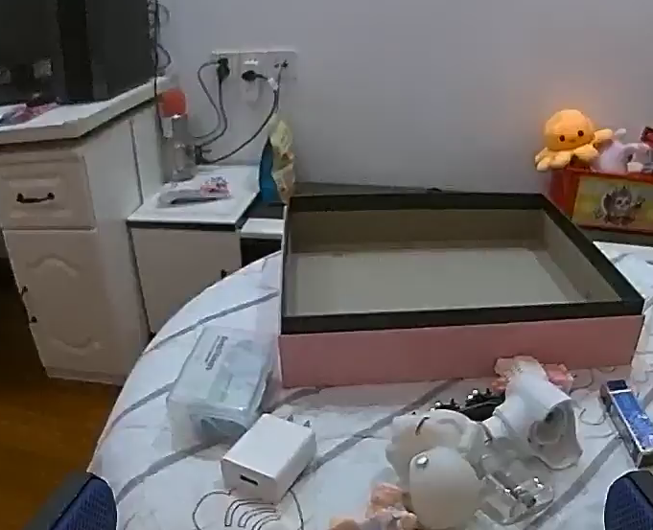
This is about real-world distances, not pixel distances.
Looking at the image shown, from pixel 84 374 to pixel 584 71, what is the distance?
160.6 cm

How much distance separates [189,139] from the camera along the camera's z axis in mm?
1653

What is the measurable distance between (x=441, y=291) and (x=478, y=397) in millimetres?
156

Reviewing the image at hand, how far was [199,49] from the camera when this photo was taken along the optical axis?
161.2 cm

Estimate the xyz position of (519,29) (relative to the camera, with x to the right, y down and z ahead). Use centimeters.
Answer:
(50.7, -64.0, 144.1)

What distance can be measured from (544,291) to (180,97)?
130.8cm

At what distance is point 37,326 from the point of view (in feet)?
4.815

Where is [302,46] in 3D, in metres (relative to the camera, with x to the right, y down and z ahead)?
(-0.070, -0.607, 1.565)

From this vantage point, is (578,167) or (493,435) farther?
(578,167)

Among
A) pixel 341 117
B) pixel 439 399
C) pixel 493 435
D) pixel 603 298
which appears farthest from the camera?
pixel 341 117

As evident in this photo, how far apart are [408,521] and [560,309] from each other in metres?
0.211

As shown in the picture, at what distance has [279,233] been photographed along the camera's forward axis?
4.650ft

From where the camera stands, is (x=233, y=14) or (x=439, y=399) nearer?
(x=439, y=399)

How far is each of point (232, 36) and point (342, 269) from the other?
1.234m

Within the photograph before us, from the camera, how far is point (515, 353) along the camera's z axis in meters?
0.419

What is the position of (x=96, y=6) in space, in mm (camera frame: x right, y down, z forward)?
(-566, -640, 1279)

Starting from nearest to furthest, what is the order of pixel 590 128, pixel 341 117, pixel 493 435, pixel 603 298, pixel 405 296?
pixel 493 435 → pixel 603 298 → pixel 405 296 → pixel 590 128 → pixel 341 117

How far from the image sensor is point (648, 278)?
55.2cm

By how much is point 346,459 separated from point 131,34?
143.0 cm

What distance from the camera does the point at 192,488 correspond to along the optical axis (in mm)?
332

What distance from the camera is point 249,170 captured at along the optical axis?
167.7cm

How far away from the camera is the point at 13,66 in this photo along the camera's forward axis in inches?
60.55

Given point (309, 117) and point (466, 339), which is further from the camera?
point (309, 117)
